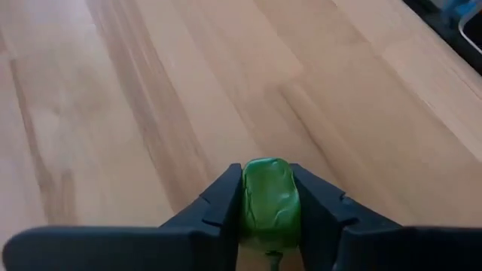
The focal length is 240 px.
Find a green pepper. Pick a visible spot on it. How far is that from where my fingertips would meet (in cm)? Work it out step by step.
Where the fingertips would meet: at (265, 181), depth ≈ 11.0 cm
Green pepper: at (269, 219), depth ≈ 8.3 cm
Forward = object depth - fingertip depth = 8.3 - 11.0 = -2.7 cm
Right of the fingertips ≈ -0.1 cm
Down from the fingertips ≈ 0.8 cm
Straight-line distance = sqrt(forward^2 + right^2 + down^2) = sqrt((-2.7)^2 + (-0.1)^2 + 0.8^2) = 2.8 cm
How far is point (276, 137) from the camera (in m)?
0.114
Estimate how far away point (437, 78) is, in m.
0.131
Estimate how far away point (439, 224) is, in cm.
10.3
